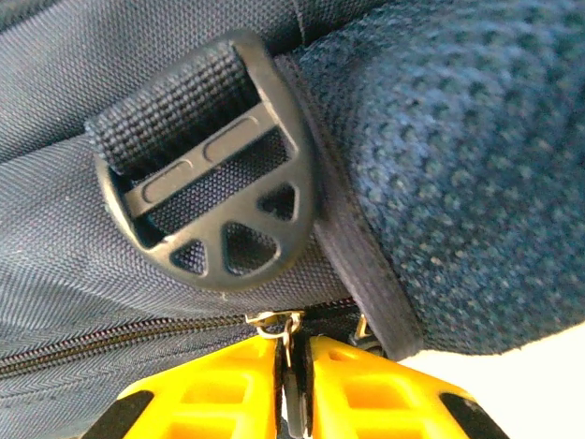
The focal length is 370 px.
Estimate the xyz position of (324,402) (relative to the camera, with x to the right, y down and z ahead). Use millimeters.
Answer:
(5, 31, 61)

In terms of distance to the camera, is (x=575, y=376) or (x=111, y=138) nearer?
(x=111, y=138)

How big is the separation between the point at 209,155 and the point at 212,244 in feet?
0.049

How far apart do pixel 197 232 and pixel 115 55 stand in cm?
4.5

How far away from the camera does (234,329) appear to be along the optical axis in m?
0.094

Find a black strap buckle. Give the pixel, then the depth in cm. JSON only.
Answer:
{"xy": [212, 165], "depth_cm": 6.1}

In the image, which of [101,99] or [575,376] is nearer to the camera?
[101,99]

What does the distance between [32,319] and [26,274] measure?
0.056 feet

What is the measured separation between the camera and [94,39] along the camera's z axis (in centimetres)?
7.7

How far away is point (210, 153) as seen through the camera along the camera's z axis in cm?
6.2

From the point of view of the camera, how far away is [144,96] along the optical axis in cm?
6.1

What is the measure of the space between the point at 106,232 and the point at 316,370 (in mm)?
49

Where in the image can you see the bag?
[479,165]

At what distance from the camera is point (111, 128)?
0.061 m

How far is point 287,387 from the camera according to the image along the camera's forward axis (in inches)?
3.21

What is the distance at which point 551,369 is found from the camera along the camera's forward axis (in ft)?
0.619

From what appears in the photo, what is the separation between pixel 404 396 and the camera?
0.067 meters

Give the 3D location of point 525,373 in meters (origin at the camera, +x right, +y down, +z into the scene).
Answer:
(0.124, 0.082, 0.194)
